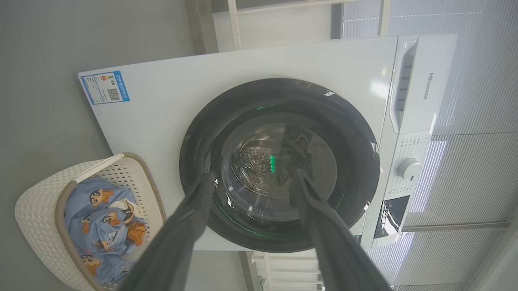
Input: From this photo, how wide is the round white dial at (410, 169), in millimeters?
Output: ~53 millimeters
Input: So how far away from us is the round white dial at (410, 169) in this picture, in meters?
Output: ~0.448 meters
